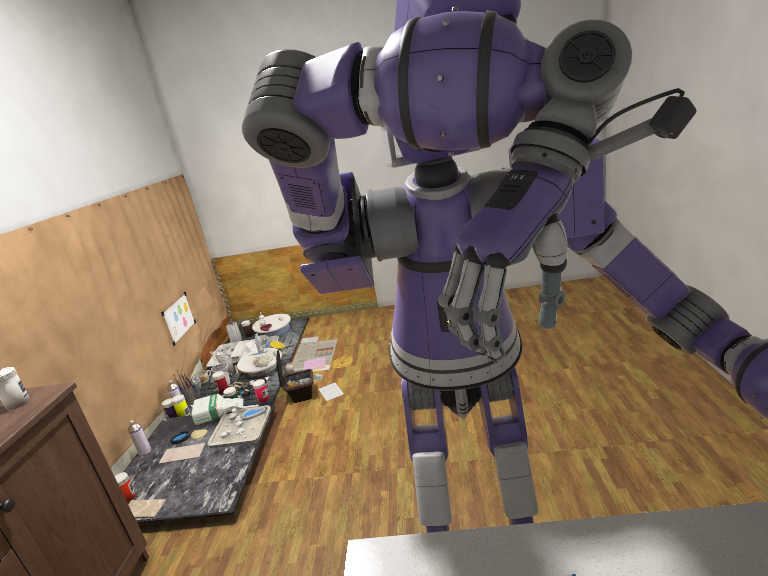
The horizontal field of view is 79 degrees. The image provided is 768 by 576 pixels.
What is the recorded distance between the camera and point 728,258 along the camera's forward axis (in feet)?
6.763

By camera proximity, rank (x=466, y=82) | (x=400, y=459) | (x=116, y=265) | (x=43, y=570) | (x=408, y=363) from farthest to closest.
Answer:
(x=116, y=265) → (x=400, y=459) → (x=43, y=570) → (x=408, y=363) → (x=466, y=82)

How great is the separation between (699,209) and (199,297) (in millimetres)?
3030

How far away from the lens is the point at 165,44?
3.020 metres

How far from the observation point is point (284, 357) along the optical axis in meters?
3.106

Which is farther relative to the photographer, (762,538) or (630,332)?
(630,332)

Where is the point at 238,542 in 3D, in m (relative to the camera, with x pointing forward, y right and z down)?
(1.797, -0.565, 0.988)

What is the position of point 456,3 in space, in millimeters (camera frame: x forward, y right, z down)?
(492, 77, -303)

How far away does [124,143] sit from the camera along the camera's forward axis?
2687 mm

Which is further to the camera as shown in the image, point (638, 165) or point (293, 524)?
point (638, 165)

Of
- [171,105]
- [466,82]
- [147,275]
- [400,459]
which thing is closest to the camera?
[466,82]

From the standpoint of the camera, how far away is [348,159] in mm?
3254

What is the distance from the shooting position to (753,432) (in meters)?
1.876

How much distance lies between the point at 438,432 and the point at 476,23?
86.0cm

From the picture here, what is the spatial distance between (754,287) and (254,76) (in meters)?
3.008

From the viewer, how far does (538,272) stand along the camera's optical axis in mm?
3518

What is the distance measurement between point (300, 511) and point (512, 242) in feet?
6.085

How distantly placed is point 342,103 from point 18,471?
4.865ft

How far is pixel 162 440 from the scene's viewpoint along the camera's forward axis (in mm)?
2397

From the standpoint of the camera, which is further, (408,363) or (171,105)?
(171,105)

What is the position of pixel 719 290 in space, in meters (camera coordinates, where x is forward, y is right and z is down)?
(2.157, 1.564, 0.012)

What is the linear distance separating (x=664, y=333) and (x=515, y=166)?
1.826 ft

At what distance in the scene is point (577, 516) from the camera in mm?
1656
